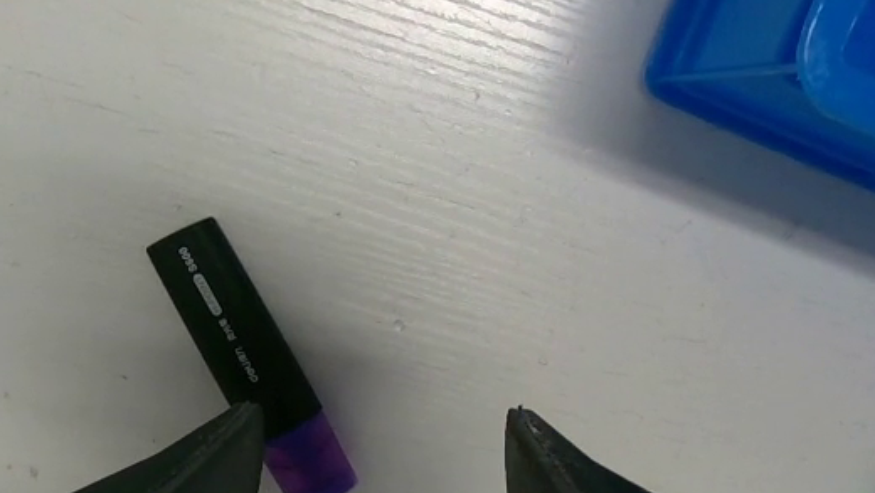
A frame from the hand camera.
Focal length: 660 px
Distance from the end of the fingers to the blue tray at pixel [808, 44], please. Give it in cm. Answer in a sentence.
Measured from the fingertips, the blue tray at pixel [808, 44] is 11.7cm away.
